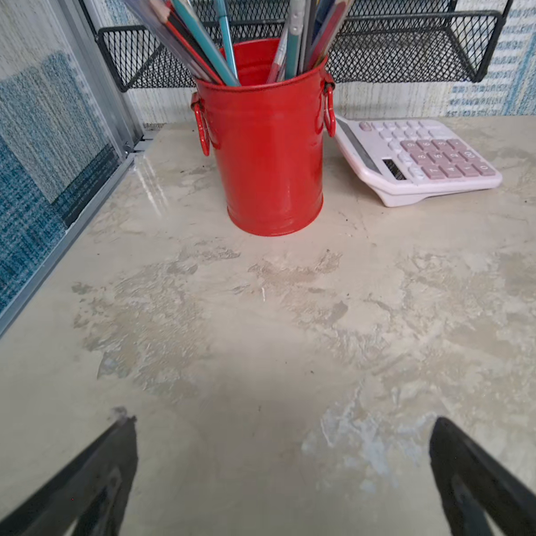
Input: In the left-right direction, how far is the pale calculator from the fingers? Report lengths in inches. Use a full sentence.
Output: The lateral move that lines the hand up with the pale calculator is 4.5 inches right.
Input: Where does the pale calculator lie vertically with respect to the gripper's line of approach, according to the wrist camera? Report lengths in inches. Use a full sentence.
Output: In the gripper's frame, the pale calculator sits relative to its pointing line, up or down, at 1.7 inches up.
Input: Would the hand remain short of the pale calculator following a 10 inches forward move along its axis?
Output: no
